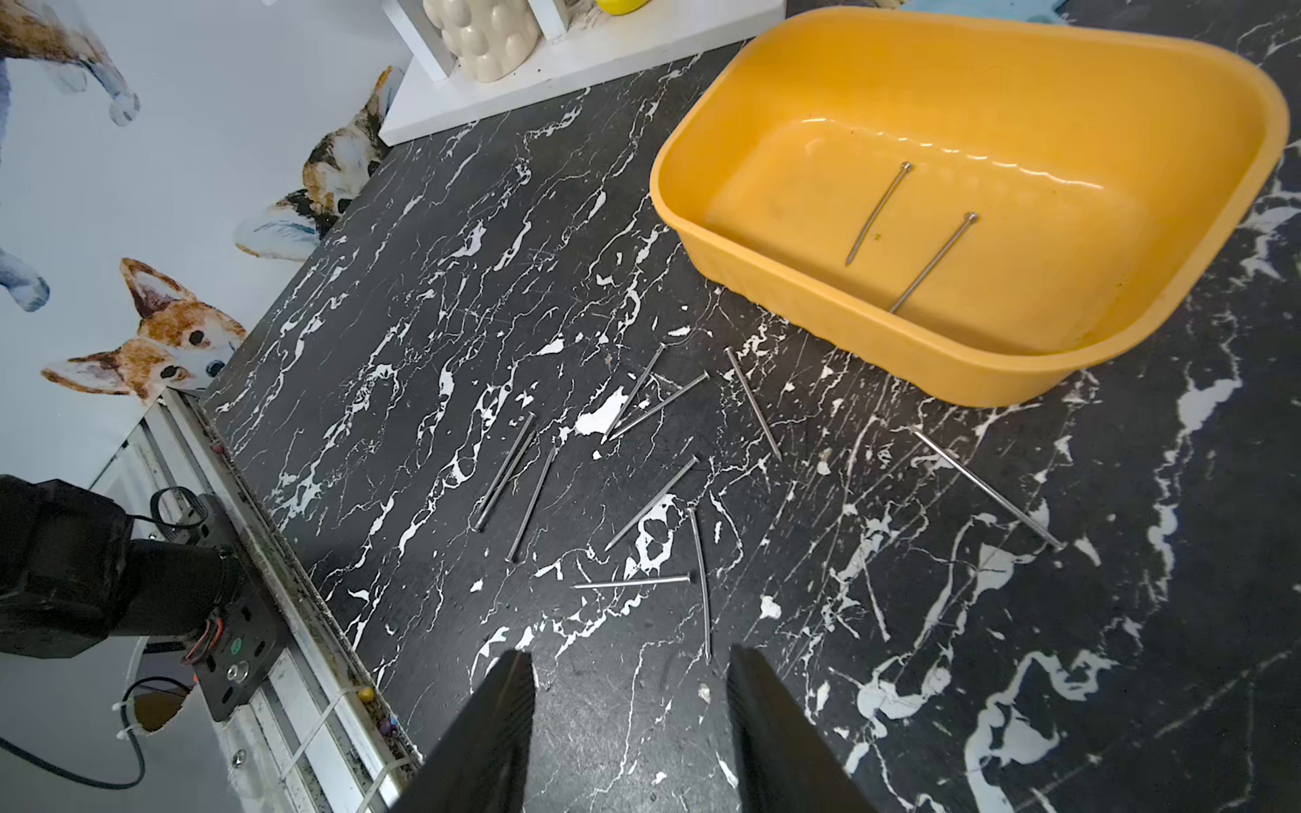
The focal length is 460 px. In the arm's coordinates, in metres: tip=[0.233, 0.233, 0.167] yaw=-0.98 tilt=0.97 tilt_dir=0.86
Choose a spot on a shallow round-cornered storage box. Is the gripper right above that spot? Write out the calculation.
Shallow round-cornered storage box: pixel (1108, 142)
Spot straight below the gripper: (745, 662)
Error right in the image ≈ 0.203 m
Error up in the image ≈ 0.217 m
Image right, in the arm's axes = (cos(yaw), sin(yaw)) = (cos(-0.98), sin(-0.98)) = (0.557, -0.830)
Image up, in the arm's axes = (-sin(yaw), cos(yaw)) = (0.830, 0.557)
Move = error right × image right + error up × image up = 0.203 × (0.557, -0.830) + 0.217 × (0.830, 0.557) = (0.293, -0.048) m
Goal = tip + move = (0.233, 0.233) + (0.293, -0.048) = (0.526, 0.185) m
Distance to move = √(0.293² + (-0.048)²) = 0.297 m
Lined up (within 0.02 m)? 0.297 ≥ 0.02, so no
